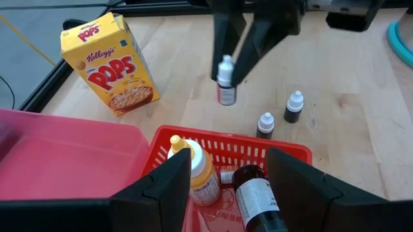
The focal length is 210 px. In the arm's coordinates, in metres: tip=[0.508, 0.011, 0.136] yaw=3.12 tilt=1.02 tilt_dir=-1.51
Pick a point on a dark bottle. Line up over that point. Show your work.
Dark bottle: at (258, 195)
Going straight down, the gripper lands at: (235, 216)
Gap right in the picture: about 0.021 m
Gap up in the picture: about 0.003 m
Picture right, in the arm's axes = (cos(yaw), sin(yaw)) = (cos(3.12), sin(3.12)) = (-1.000, 0.022)
Picture up, in the arm's axes = (-sin(yaw), cos(yaw)) = (-0.022, -1.000)
Move = gap right * picture right + gap up * picture up = 0.021 * (-1.000, 0.022) + 0.003 * (-0.022, -1.000) = (-0.021, -0.003) m
Goal = tip + move = (0.508, 0.011) + (-0.021, -0.003) = (0.487, 0.008) m
Length of the move = sqrt((-0.021)^2 + (-0.003)^2) = 0.021 m
Already lined up (within 0.02 m)? 0.021 >= 0.02, so no
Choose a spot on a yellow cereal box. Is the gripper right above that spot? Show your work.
Yellow cereal box: at (110, 64)
Going straight down, the gripper lands at: (235, 216)
Gap right in the picture: about -0.134 m
Gap up in the picture: about 0.151 m
Picture right, in the arm's axes = (cos(yaw), sin(yaw)) = (cos(3.12), sin(3.12)) = (-1.000, 0.022)
Picture up, in the arm's axes = (-sin(yaw), cos(yaw)) = (-0.022, -1.000)
Move = gap right * picture right + gap up * picture up = -0.134 * (-1.000, 0.022) + 0.151 * (-0.022, -1.000) = (0.131, -0.154) m
Goal = tip + move = (0.508, 0.011) + (0.131, -0.154) = (0.639, -0.143) m
Length of the move = sqrt(0.131^2 + (-0.154)^2) = 0.202 m
Lined up (within 0.02 m)? 0.202 >= 0.02, so no
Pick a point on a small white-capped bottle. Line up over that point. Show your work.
Small white-capped bottle: at (225, 84)
Going straight down, the gripper lands at: (235, 216)
Gap right in the picture: about 0.001 m
Gap up in the picture: about 0.089 m
Picture right, in the arm's axes = (cos(yaw), sin(yaw)) = (cos(3.12), sin(3.12)) = (-1.000, 0.022)
Picture up, in the arm's axes = (-sin(yaw), cos(yaw)) = (-0.022, -1.000)
Move = gap right * picture right + gap up * picture up = 0.001 * (-1.000, 0.022) + 0.089 * (-0.022, -1.000) = (-0.003, -0.089) m
Goal = tip + move = (0.508, 0.011) + (-0.003, -0.089) = (0.505, -0.078) m
Length of the move = sqrt((-0.003)^2 + (-0.089)^2) = 0.089 m
Already lined up (within 0.02 m)? 0.089 >= 0.02, so no
